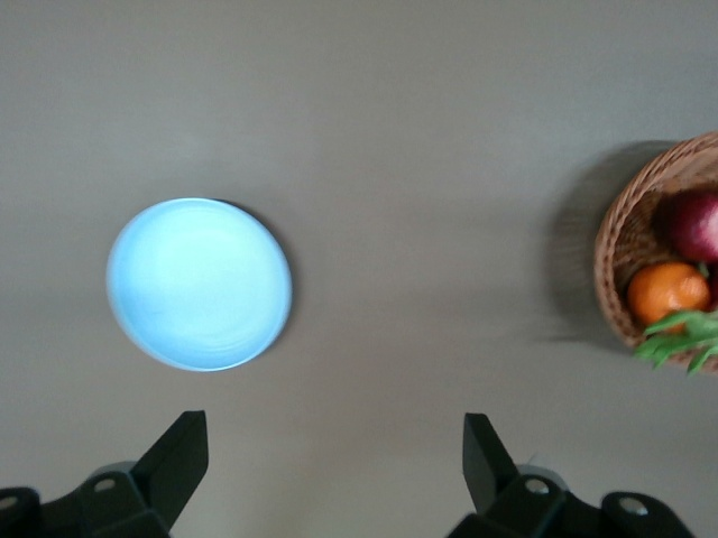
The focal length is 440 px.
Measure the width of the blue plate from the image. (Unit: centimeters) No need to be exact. 20 centimeters.
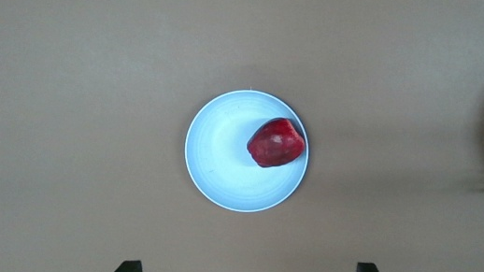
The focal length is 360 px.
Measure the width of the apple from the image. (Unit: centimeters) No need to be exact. 8 centimeters.
